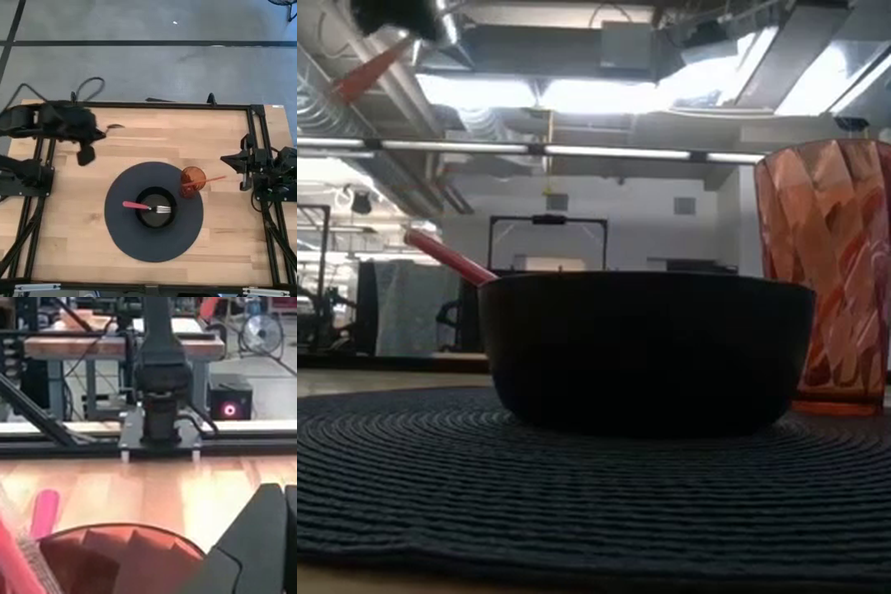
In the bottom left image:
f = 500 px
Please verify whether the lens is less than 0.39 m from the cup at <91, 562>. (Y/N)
Y
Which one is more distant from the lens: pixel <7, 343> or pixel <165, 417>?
pixel <7, 343>
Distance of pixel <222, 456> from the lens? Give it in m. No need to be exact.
0.82
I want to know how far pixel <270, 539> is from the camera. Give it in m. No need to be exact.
0.07
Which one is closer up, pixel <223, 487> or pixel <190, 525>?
pixel <190, 525>
